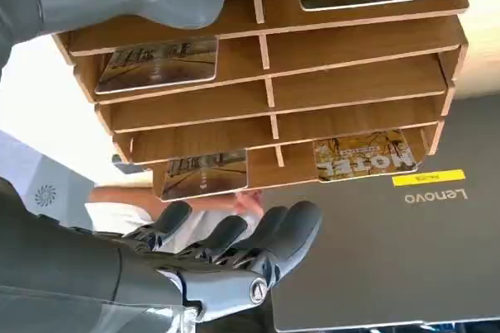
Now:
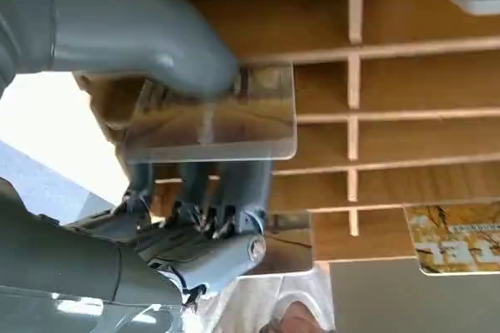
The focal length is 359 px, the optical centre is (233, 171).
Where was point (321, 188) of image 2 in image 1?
[253, 128]
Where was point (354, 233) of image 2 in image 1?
[281, 164]
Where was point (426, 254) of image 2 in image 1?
[323, 170]
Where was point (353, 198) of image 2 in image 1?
[276, 137]
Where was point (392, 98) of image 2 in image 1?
[294, 60]
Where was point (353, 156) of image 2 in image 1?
[272, 104]
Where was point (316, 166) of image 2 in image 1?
[246, 112]
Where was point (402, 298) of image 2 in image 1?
[329, 224]
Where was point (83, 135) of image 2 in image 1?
[48, 102]
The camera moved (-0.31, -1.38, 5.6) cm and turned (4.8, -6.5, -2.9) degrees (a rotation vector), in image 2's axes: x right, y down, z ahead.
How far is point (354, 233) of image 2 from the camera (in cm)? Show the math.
Same point in image 1: (281, 164)
Lens distortion: small
With the camera's turn undone = (281, 164) rotated by (-4.8, 6.5, 2.9) degrees = (323, 198)
Parallax in y = 198 - 233 = -35 px
Pixels from centre = 198 - 171 = 27 px
Depth = (focal length × move down - pixels from centre × move ahead) / parallax = (359 × (-1.38) - 27 × 5.6) / (-35) = (-495.42 - 151.2) / (-35) = -646.62 / (-35) = 18.5 cm
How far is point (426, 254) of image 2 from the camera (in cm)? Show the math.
Same point in image 1: (323, 170)
Lens distortion: small
With the camera's turn undone = (323, 170) rotated by (-4.8, 6.5, 2.9) degrees = (367, 206)
Parallax in x = 367 - 426 = -59 px
Pixels from centre = 367 - 233 = 134 px
Depth = (focal length × move right - pixels from centre × move ahead) / parallax = (359 × (-0.31) - 134 × 5.6) / (-59) = (-111.29 - 750.4) / (-59) = -861.69 / (-59) = 14.6 cm
